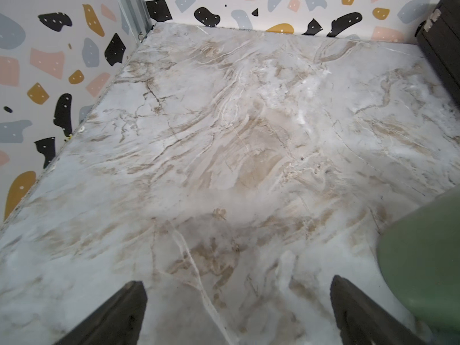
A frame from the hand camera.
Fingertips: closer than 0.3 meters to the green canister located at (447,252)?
Yes

